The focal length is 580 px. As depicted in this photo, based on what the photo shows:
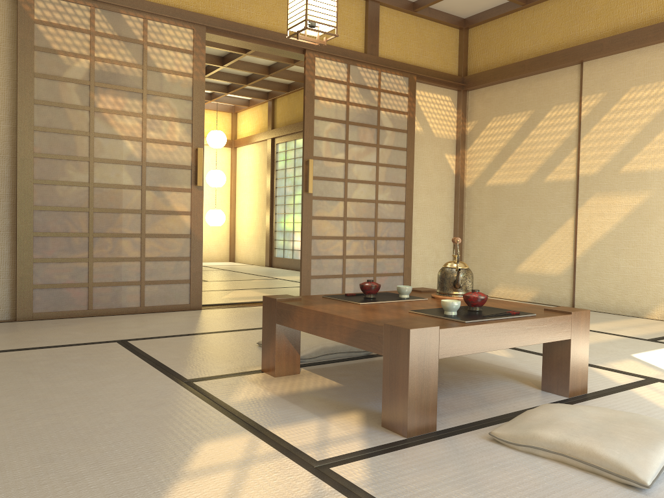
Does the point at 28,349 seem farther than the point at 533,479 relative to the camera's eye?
Yes

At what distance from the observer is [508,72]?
18.9 ft

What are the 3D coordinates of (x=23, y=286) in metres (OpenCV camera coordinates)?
(-2.10, 0.26, 3.91)

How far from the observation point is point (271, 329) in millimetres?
2572

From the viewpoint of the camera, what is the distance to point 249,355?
9.76 ft

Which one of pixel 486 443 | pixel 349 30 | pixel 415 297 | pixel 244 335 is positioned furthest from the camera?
pixel 349 30

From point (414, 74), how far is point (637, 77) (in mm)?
2026

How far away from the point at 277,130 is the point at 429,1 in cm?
447

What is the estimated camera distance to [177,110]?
4.48m

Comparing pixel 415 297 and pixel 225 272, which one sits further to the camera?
pixel 225 272

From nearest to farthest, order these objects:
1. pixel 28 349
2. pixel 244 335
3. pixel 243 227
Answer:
1. pixel 28 349
2. pixel 244 335
3. pixel 243 227

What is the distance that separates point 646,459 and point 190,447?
4.19ft

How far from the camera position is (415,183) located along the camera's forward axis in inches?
238

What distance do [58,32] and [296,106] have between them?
5557mm

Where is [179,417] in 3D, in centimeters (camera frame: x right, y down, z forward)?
(-52, 58, 198)

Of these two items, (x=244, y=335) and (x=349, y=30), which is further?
(x=349, y=30)

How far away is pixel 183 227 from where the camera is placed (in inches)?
179

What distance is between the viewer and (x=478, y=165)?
20.4ft

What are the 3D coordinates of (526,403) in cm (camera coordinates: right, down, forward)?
(76, 60, 223)

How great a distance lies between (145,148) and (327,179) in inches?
65.7

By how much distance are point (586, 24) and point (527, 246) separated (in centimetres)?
209

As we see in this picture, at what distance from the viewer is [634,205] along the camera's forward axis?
15.8 feet

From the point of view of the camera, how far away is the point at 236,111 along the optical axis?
36.2 ft
